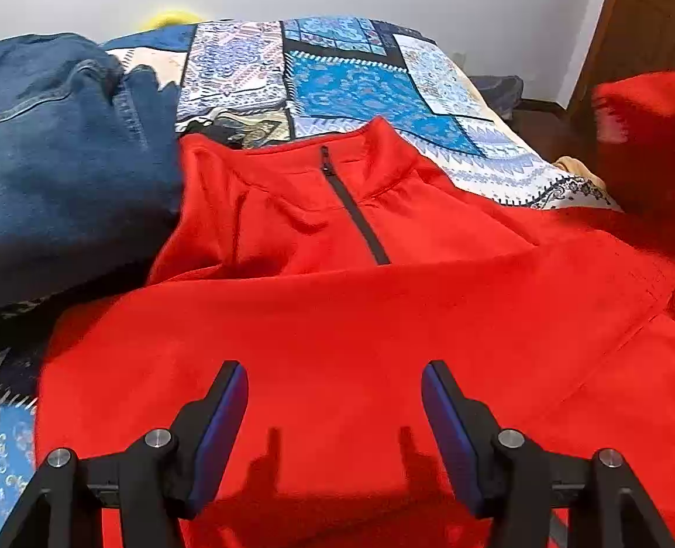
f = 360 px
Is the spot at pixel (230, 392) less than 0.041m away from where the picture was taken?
nope
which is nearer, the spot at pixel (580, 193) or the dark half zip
the dark half zip
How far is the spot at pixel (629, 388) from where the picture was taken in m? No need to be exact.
0.17m
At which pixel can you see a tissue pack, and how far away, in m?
not in this picture
